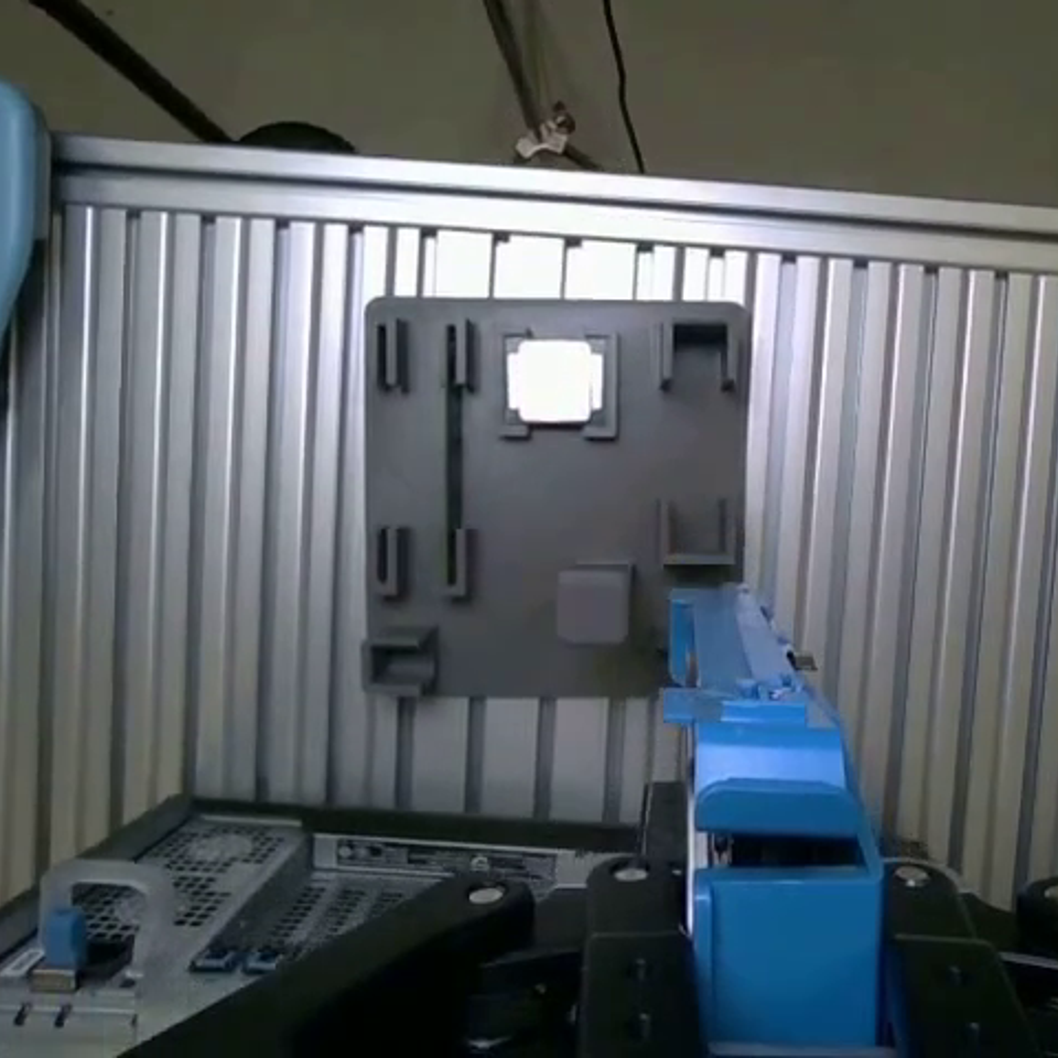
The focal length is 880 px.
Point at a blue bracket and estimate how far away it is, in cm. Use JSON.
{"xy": [787, 926], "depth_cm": 10.3}
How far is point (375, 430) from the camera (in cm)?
46.6
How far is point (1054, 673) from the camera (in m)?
0.49
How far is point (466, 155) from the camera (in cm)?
123.8
